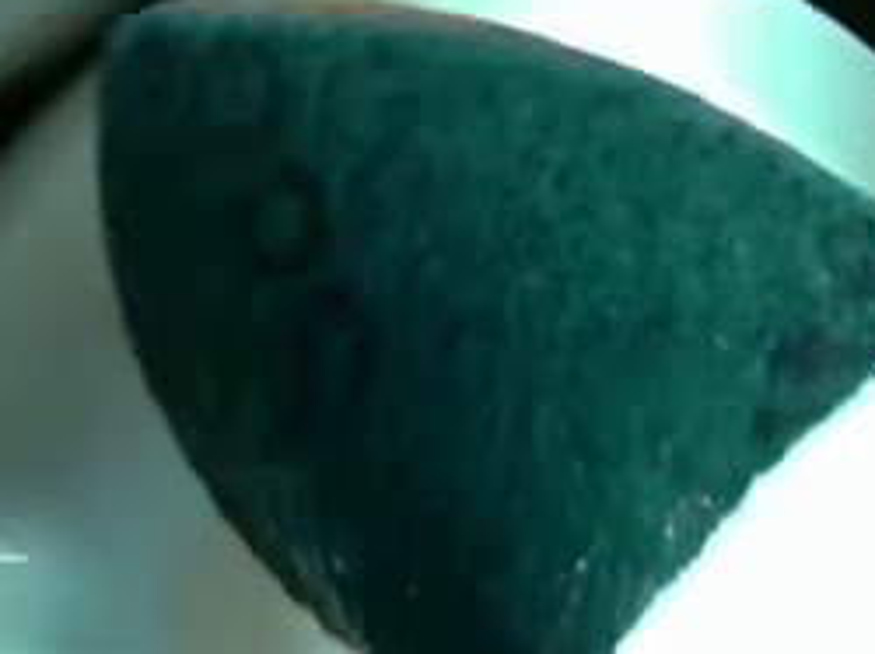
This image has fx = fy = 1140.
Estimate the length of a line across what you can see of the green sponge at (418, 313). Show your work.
True size: about 5.8 cm
Endpoints: (110, 59), (701, 547)
Size in the image = sqrt((701 - 110)^2 + (547 - 59)^2) = 766 px
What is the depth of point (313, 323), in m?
0.08
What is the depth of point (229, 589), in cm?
15.3
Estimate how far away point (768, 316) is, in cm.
7.9
